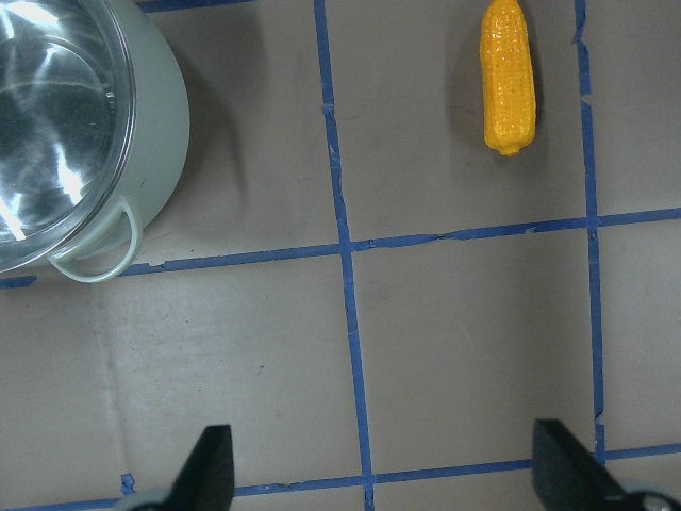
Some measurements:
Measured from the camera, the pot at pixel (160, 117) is 36.1 cm away.
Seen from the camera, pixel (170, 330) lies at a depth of 48.0 cm.
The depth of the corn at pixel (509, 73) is 41.3 cm.
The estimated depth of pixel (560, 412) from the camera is 48.9 cm.
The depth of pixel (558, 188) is 46.3 cm.
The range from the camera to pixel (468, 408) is 48.9 cm.
